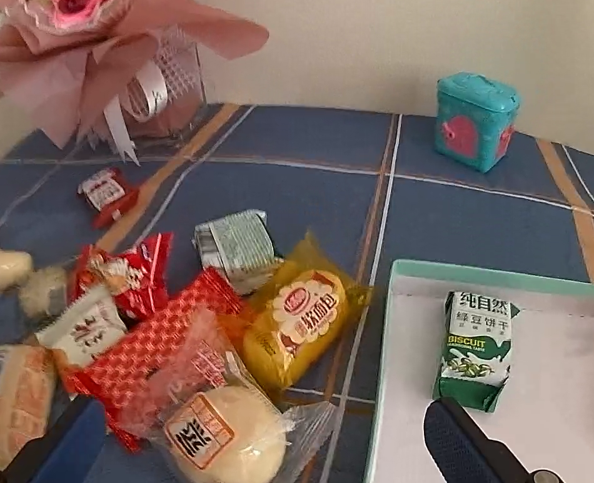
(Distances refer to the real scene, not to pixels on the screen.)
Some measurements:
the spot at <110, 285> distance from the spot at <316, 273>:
13.0 centimeters
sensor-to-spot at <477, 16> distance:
37.0 centimeters
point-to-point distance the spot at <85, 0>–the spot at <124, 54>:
6.8 centimeters
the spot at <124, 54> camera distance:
29.2 centimeters
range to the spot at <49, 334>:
21.0 centimeters
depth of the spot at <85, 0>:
25.5 centimeters
